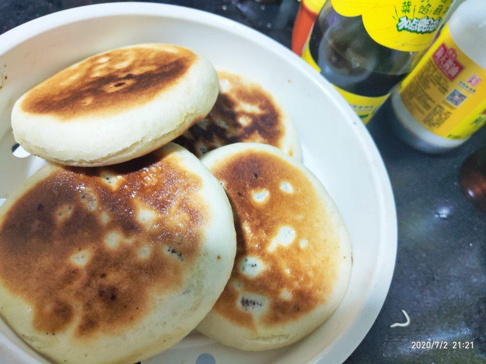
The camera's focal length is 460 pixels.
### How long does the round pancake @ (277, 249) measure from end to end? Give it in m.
0.108 m

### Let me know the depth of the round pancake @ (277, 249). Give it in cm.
24.7 cm

